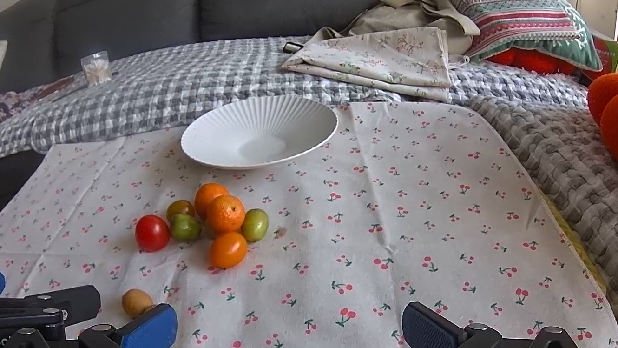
If the photo were a map with north at the top, would the red tomato at pixel (151, 229) be south of the pale tan round fruit at pixel (136, 300)? No.
If arms enter from the left and right edges of the photo and the nearer arm always does the grasp, should the left arm take the red tomato at pixel (151, 229)? Yes.
Between the pale tan round fruit at pixel (136, 300) and the orange tomato at pixel (229, 248), which has the smaller pixel column number, counting from the image's left edge: the orange tomato at pixel (229, 248) or the pale tan round fruit at pixel (136, 300)? The pale tan round fruit.
If the image were spun half a turn in its own plane, would the pale tan round fruit at pixel (136, 300) lie to the right or left of the orange tomato at pixel (229, 248)? Right.
